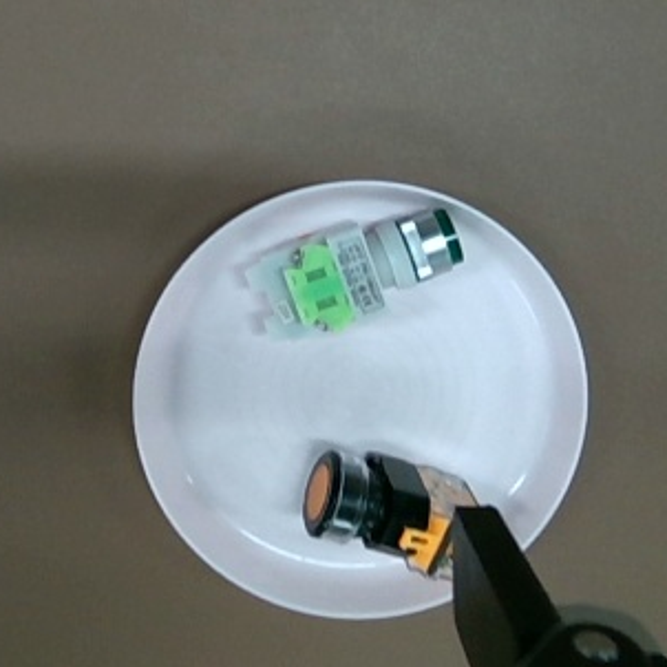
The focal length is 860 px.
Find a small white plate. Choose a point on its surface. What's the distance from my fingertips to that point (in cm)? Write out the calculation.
Where the fingertips would meet: at (200, 524), depth ≈ 16.4 cm
Small white plate: at (460, 380), depth ≈ 36.0 cm
Forward = object depth − fingertip depth = 36.0 − 16.4 = 19.6 cm
Right of the fingertips ≈ 9.7 cm
Down from the fingertips ≈ 1.1 cm
Total distance = √(forward² + right² + down²) = √(19.6² + 9.7² + 1.1²) = 21.9 cm
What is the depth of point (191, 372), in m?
0.360
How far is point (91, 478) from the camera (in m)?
0.371
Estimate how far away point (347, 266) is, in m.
0.328
